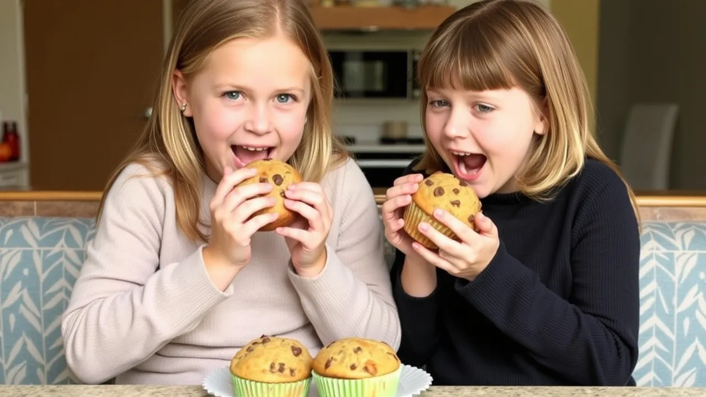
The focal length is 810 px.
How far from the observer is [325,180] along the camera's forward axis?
5.41 ft

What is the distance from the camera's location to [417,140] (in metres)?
5.69

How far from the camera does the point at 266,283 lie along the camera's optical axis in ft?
5.13

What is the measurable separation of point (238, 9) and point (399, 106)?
4.70m

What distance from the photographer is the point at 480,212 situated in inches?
51.2

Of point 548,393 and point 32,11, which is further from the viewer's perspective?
point 32,11

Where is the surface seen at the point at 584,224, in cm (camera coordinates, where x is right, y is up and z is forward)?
(42, -5, 147)

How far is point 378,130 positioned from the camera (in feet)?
20.2

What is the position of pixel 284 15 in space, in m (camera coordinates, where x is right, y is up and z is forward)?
(-0.12, 0.33, 1.49)

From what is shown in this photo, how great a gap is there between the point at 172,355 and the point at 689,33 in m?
5.28

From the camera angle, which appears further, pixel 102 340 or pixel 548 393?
pixel 102 340

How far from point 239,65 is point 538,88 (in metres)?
0.55

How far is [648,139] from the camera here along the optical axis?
6.05m

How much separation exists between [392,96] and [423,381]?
15.7 ft

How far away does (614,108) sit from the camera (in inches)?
280

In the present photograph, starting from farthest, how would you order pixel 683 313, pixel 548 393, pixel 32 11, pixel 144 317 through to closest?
pixel 32 11 > pixel 683 313 > pixel 144 317 > pixel 548 393

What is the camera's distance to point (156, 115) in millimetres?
1605

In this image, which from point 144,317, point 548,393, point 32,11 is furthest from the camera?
point 32,11

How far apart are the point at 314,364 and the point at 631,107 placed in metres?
6.36

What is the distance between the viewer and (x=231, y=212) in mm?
1263

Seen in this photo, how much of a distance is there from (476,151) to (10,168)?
4.20m

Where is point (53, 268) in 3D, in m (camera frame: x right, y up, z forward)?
(-0.68, -0.16, 1.87)
